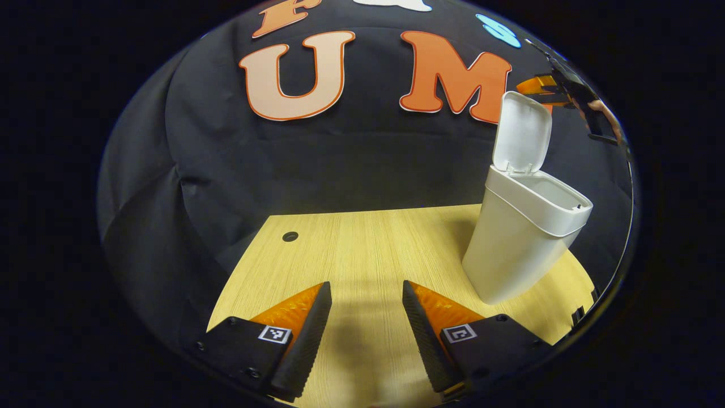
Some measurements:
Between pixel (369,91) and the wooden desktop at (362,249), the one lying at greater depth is the wooden desktop at (362,249).
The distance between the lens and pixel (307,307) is 4 inches.
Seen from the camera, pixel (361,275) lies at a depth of 17 inches.
